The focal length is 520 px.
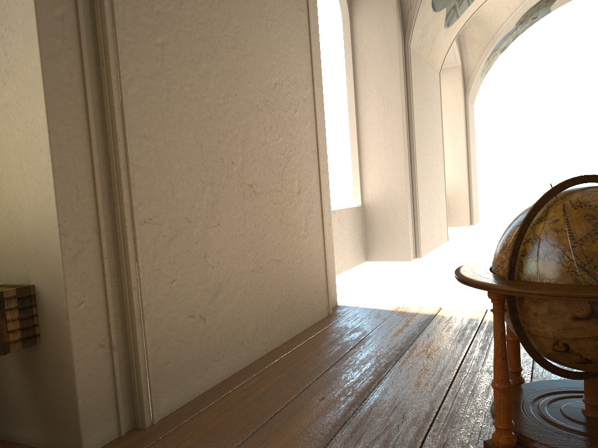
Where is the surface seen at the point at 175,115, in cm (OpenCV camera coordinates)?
(-89, -86, 375)

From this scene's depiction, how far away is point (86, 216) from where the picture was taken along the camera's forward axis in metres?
3.12

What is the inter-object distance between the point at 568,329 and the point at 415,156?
8375 mm

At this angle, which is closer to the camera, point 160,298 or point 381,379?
point 160,298

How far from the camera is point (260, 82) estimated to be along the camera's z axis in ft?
16.0

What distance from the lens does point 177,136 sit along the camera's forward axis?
376 centimetres

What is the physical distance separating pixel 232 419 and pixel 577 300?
2.28 m

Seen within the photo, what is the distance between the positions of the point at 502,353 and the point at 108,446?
2.36 meters

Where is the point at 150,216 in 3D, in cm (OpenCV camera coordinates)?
(-100, -12, 348)

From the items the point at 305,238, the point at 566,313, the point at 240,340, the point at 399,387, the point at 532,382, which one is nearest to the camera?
the point at 566,313

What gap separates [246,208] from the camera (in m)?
4.57

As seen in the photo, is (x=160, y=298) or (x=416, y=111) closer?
(x=160, y=298)

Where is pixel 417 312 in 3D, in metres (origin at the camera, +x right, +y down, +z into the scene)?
(1.36, 0.90, 5.93)

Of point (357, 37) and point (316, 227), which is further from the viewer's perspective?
point (357, 37)

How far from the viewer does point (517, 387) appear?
3.01 metres

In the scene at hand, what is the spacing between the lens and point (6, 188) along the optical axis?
122 inches

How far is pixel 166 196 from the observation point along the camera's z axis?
3627 mm

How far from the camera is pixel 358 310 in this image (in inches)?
246

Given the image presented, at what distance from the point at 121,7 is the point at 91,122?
0.79m

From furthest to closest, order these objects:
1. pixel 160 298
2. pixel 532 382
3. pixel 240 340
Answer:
pixel 240 340
pixel 160 298
pixel 532 382

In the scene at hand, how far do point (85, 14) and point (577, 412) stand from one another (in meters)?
3.57

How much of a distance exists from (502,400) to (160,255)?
231 centimetres

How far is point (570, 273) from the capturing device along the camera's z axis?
87.1 inches
